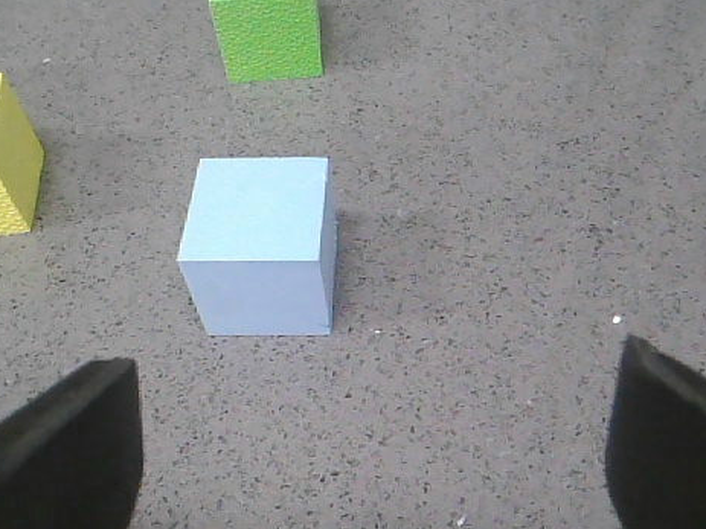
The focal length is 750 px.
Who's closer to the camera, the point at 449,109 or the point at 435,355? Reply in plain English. Measured from the camera, the closer of the point at 449,109 and the point at 435,355 is the point at 435,355.
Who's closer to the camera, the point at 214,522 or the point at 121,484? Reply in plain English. Measured from the camera, the closer of the point at 214,522 and the point at 121,484 is the point at 121,484.
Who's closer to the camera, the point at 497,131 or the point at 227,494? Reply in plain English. Measured from the camera, the closer of the point at 497,131 and the point at 227,494 is the point at 227,494.
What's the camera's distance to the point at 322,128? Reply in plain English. The camera sees the point at 322,128 at a depth of 0.447 m.
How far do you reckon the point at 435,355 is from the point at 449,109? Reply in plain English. From the point at 435,355 to the point at 449,109 it is 0.171 m.
